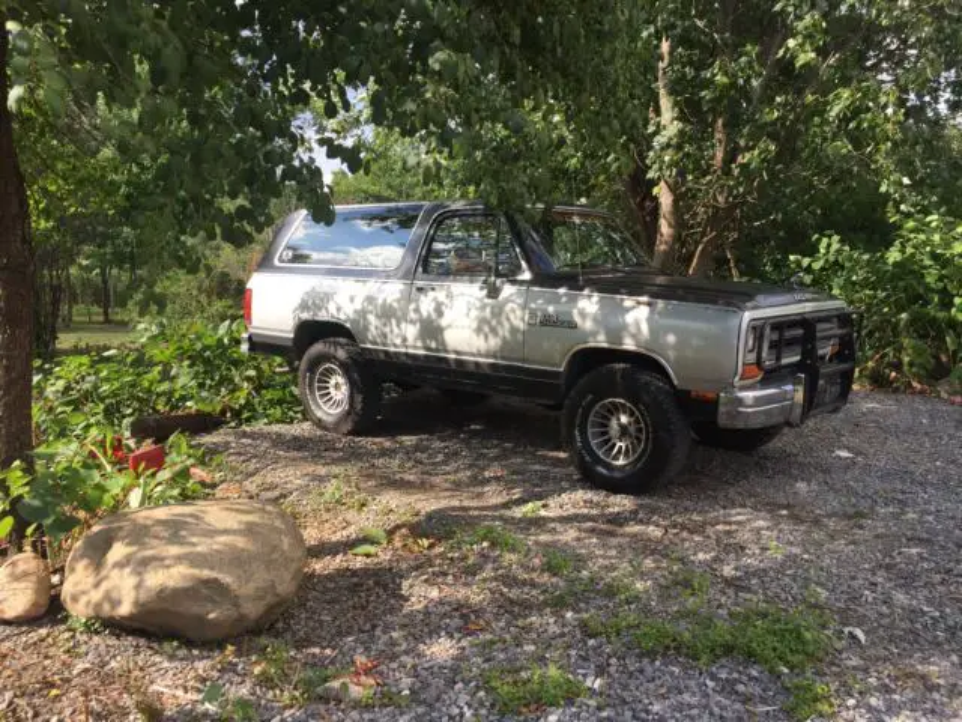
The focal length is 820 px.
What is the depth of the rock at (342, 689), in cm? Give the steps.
Edges: (317, 689), (375, 689)
Physical size ≈ 20.6 cm
Apparent size = 375 − 317 = 58 px
Distance from the camera = focal length × physical size ÷ apparent size = 820 × 20.6 ÷ 58 = 291.2 cm
